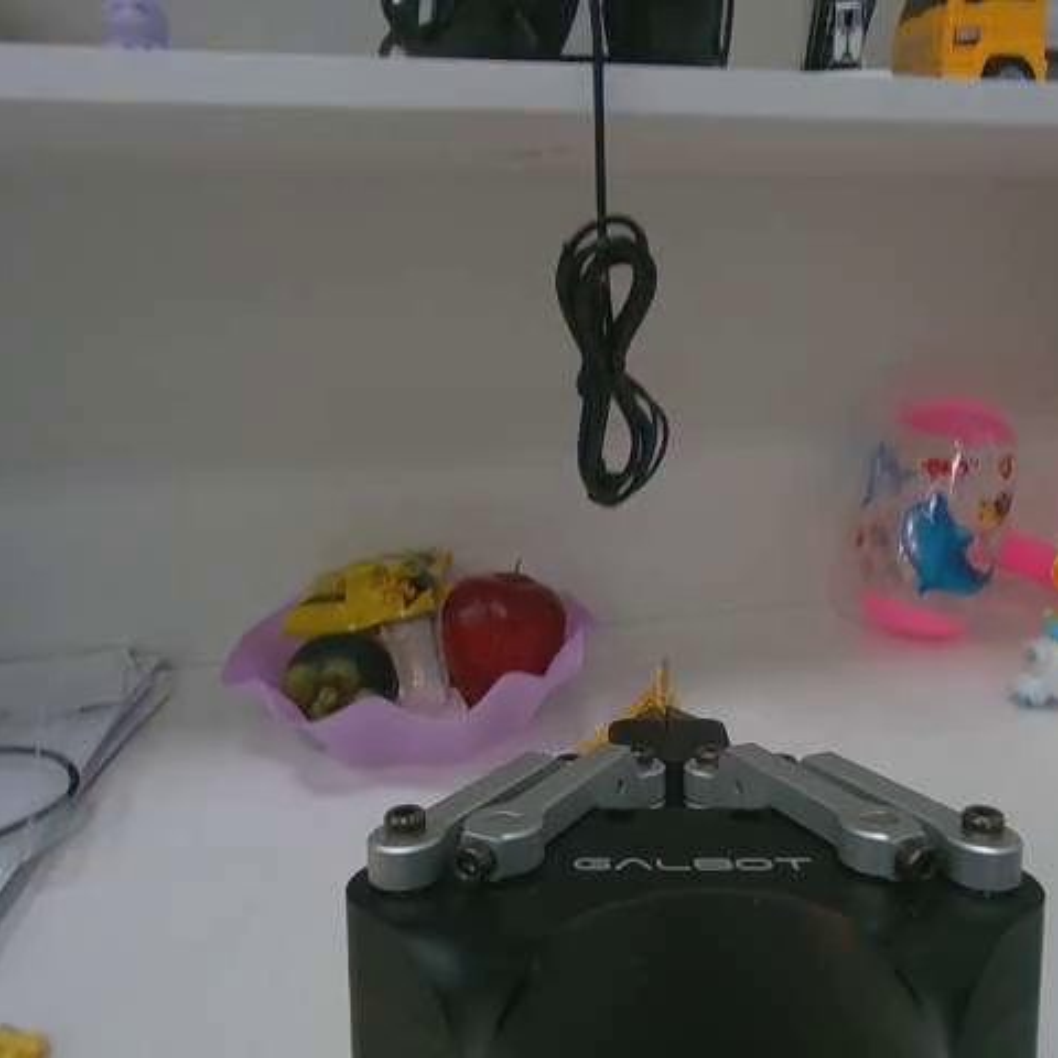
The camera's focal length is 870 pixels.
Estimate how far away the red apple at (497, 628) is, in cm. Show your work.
Physical size ≈ 7.4 cm
Edges: (445, 652), (558, 601)
Size in the image = √((558 − 445)² + (652 − 601)²) = 124 px
Distance = focal length × physical size / size in the image = 870 × 7.4 / 124 = 51.9 cm
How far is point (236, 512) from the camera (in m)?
0.595
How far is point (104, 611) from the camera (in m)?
0.594
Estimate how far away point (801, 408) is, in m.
0.660
